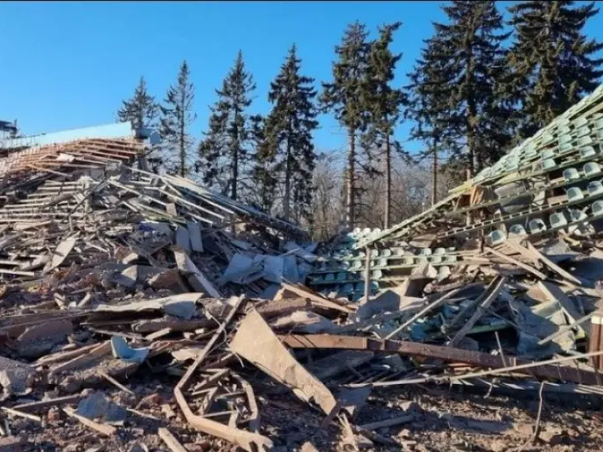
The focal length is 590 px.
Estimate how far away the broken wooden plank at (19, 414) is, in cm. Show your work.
Edge pixels: (0, 409), (42, 420)
True span ≈ 33.9 cm
Apparent span = √((42 − 0)² + (420 − 409)²) = 43 px
Depth = focal length × true span ÷ apparent span = 590 × 33.9 ÷ 43 = 465.1 cm
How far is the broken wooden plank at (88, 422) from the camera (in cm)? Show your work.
Edge pixels: (63, 409), (115, 433)
True span ≈ 42.8 cm
Apparent span = √((115 − 63)² + (433 − 409)²) = 57 px
Depth = focal length × true span ÷ apparent span = 590 × 42.8 ÷ 57 = 443.0 cm
